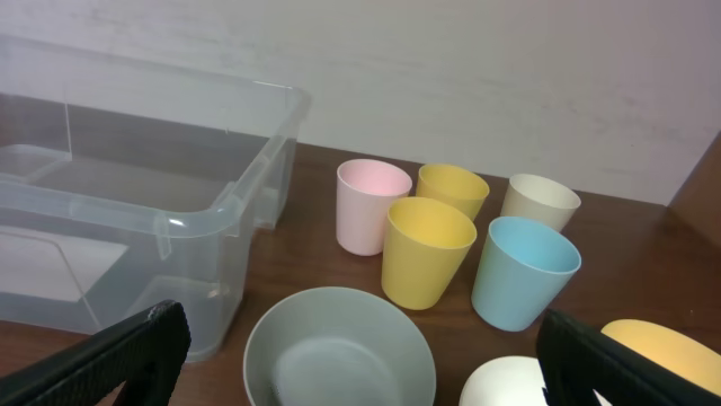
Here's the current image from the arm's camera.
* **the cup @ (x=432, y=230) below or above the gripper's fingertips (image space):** above
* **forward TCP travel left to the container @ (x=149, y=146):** 35.4 centimetres
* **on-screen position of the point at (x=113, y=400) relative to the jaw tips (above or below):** below
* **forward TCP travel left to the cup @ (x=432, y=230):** 22.9 centimetres
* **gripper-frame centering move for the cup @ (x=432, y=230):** right by 6.8 centimetres; down by 9.6 centimetres
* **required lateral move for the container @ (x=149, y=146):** left
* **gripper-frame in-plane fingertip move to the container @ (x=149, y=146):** left by 25.4 centimetres; down by 5.0 centimetres
